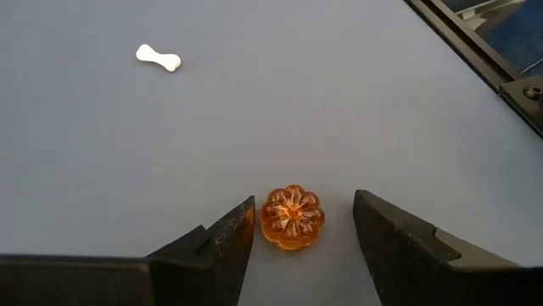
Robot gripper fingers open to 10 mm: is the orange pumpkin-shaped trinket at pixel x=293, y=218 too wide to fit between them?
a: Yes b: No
a
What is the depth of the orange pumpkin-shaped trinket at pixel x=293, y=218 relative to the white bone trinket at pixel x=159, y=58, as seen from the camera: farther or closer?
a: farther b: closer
b
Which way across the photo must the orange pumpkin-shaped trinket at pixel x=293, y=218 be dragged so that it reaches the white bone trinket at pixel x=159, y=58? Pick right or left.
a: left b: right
a
